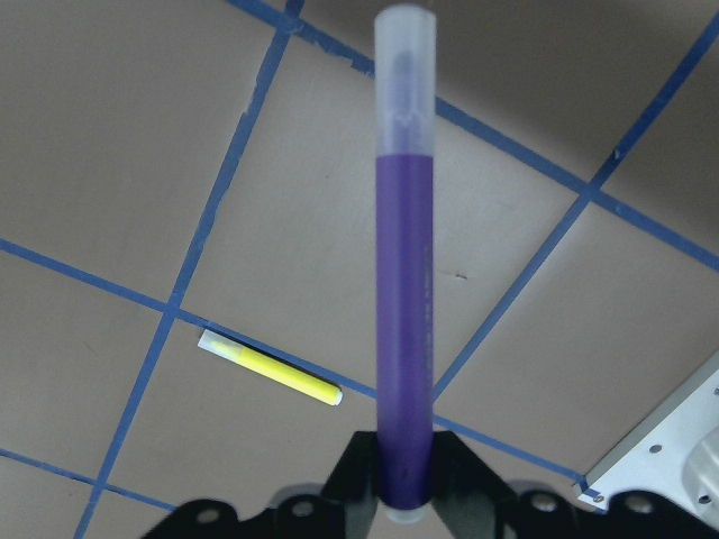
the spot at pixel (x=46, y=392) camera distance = 47cm
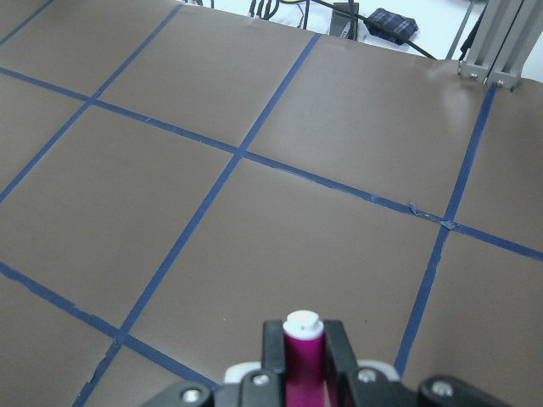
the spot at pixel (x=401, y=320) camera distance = 36cm
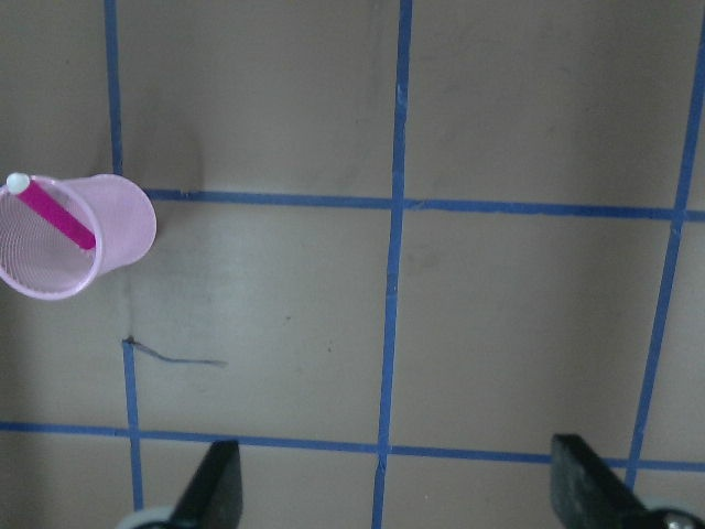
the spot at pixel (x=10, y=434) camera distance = 52cm
